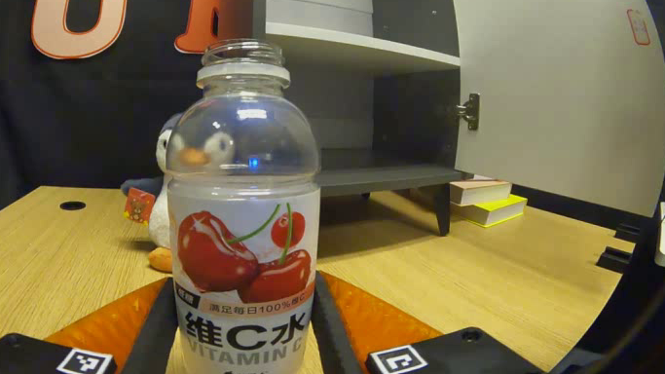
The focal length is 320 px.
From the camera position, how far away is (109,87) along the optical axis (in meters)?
0.536

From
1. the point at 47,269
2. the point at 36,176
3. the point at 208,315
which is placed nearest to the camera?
the point at 208,315

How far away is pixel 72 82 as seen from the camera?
0.487 m

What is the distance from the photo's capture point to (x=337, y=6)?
0.608m

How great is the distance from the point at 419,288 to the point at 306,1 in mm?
654

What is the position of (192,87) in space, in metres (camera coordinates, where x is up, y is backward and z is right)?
(0.261, -0.629, -0.318)

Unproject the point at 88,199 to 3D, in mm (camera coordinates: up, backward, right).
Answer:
(-51, -514, -508)

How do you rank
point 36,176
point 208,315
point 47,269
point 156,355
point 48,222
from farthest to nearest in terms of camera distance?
point 36,176 → point 48,222 → point 47,269 → point 208,315 → point 156,355

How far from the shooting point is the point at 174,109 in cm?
62.6

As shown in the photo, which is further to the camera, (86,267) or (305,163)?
(86,267)

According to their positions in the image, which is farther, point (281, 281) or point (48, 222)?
point (48, 222)

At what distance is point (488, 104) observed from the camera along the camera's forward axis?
0.421m

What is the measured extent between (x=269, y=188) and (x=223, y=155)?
0.065 ft

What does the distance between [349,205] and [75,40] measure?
77.9 centimetres

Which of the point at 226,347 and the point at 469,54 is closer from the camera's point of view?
the point at 226,347

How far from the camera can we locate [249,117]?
0.100 m

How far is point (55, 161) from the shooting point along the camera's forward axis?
52.9 cm

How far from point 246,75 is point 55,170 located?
2.512 ft

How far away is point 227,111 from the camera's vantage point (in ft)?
0.325

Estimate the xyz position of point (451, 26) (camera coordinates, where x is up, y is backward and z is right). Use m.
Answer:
(0.299, -0.462, 0.236)

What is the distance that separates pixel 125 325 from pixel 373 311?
0.309 ft

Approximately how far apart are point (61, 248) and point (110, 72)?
48.1 centimetres

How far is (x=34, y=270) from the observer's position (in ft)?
0.801
